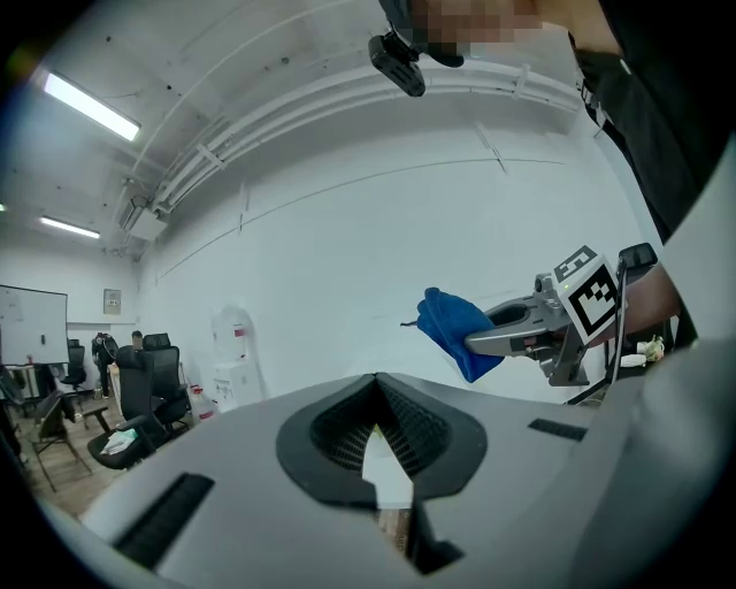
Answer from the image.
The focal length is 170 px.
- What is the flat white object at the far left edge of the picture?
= It is a whiteboard.
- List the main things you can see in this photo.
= Grippers, blue cloth, office chairs, whiteboard, ceiling lights, water dispenser
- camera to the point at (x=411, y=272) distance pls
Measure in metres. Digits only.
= 1.18
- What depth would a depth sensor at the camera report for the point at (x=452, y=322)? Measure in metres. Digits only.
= 0.22
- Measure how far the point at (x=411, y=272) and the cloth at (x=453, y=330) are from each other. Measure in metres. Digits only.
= 1.01
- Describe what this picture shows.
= A wide-angle view from a gripper shows a white-walled room with office chairs on the left and another hand-held gripper holding a blue cloth-like item on the right.
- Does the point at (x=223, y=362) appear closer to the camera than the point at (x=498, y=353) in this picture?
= nope
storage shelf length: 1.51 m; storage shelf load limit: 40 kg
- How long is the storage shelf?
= The storage shelf is 1.51 m long.
